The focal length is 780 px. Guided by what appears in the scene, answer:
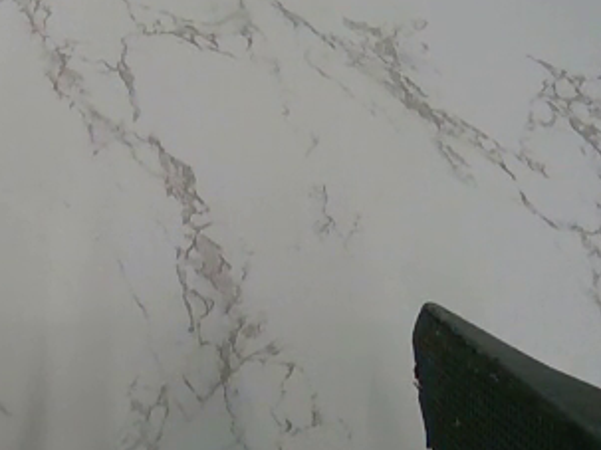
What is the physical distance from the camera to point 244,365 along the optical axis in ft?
0.75

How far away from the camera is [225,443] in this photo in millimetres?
215

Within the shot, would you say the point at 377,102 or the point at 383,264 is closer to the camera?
the point at 383,264

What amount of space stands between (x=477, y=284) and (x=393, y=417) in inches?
2.14

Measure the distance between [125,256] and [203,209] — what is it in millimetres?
31

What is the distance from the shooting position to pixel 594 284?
266mm

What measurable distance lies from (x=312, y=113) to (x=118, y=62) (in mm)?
73

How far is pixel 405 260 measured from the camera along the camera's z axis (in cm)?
25.7

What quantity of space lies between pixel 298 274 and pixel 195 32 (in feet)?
0.35

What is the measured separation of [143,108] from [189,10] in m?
0.05

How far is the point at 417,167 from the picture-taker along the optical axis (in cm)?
27.7

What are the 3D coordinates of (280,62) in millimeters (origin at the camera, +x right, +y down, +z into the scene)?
(-8, -60, 291)

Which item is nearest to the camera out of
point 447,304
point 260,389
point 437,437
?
point 437,437

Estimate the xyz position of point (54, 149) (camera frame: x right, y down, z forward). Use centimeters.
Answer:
(-8.3, -2.6, 25.4)

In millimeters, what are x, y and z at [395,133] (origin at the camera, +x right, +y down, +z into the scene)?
(33, -32, 283)

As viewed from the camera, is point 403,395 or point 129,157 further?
point 129,157

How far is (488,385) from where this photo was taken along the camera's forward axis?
12.1cm

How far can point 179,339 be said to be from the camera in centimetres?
22.8

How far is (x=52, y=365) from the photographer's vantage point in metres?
0.22

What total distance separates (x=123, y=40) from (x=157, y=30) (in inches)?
0.54

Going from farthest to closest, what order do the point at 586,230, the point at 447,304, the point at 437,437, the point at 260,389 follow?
the point at 586,230
the point at 447,304
the point at 260,389
the point at 437,437

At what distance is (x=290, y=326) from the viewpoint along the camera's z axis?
0.24 metres
